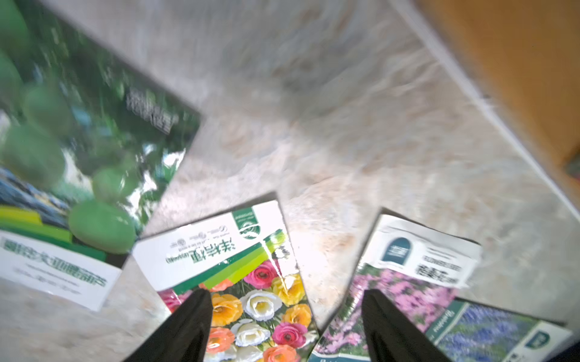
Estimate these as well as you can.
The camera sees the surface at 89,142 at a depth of 5.1 inches.
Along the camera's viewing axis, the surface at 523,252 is 7.6 inches out.
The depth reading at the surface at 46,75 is 4.6 inches.
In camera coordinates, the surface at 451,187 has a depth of 6.4 inches.
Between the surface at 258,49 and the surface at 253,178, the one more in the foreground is the surface at 258,49.
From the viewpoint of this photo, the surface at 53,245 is 5.9 inches away.
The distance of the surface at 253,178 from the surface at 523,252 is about 10.3 inches.
